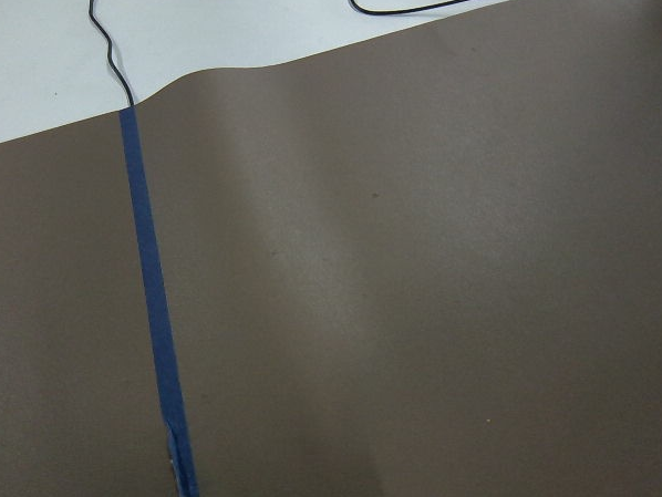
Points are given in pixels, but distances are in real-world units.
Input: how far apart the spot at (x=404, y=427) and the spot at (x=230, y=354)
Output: 3.3 in
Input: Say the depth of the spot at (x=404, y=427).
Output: 8.4 in
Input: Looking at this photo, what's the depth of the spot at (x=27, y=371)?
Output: 9.3 in
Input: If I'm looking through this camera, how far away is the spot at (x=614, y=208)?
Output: 10.2 in
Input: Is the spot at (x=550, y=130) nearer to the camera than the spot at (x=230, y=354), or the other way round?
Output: The spot at (x=230, y=354)
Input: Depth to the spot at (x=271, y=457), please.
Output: 8.3 in
